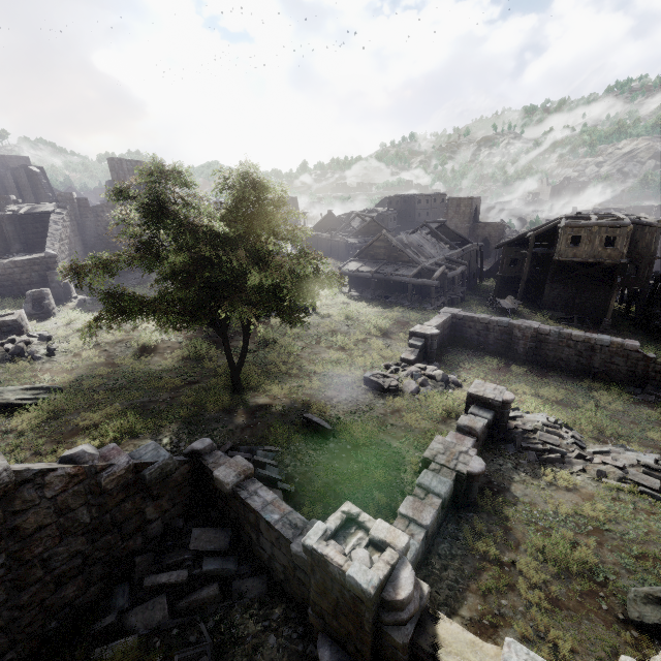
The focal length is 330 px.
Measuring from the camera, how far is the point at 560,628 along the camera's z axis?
671cm

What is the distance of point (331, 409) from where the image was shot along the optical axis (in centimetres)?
1454

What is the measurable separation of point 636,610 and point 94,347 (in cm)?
2327

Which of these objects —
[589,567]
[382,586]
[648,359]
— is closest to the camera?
[382,586]

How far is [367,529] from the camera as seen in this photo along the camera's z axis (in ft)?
20.0

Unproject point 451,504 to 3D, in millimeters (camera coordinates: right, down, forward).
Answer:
(3658, 5245, 9961)

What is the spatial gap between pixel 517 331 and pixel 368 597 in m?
20.2

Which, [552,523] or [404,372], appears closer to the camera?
[552,523]

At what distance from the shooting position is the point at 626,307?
33.8 m

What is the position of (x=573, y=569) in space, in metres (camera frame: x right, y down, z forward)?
(5.76, 5.66, 7.83)

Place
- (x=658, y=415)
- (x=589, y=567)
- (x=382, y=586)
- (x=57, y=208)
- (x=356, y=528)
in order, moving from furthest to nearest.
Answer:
(x=57, y=208) → (x=658, y=415) → (x=589, y=567) → (x=356, y=528) → (x=382, y=586)

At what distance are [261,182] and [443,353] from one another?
15.5 metres

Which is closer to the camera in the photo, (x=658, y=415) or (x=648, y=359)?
(x=658, y=415)

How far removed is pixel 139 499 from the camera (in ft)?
23.5

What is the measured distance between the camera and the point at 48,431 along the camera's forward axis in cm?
1210

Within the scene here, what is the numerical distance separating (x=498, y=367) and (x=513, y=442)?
27.3 ft

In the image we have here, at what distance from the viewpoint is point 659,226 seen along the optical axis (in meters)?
27.4

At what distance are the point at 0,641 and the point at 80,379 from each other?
40.6ft

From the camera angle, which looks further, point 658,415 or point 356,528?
point 658,415

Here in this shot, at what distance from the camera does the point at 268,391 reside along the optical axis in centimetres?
1584

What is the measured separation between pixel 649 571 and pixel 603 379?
47.3 ft

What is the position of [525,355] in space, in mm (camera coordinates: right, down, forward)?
(12315, 1601, 20906)

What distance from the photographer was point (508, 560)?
8180 millimetres
